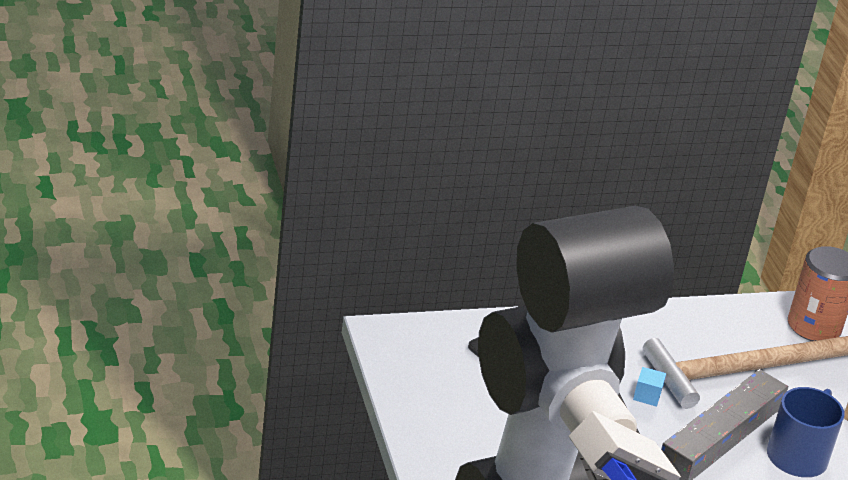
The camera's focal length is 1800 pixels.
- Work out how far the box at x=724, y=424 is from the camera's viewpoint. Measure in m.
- Approx. 2.17 meters
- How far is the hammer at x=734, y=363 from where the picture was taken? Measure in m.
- Approx. 2.30 meters
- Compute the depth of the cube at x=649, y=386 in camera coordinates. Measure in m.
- Approx. 2.23 meters
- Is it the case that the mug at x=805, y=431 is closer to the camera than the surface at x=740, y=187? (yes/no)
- Yes
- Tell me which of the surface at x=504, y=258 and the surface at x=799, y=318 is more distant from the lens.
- The surface at x=504, y=258
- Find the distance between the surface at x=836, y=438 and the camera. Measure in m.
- Approx. 2.15 meters
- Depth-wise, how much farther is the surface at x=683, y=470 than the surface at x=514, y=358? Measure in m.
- Approx. 0.39 meters
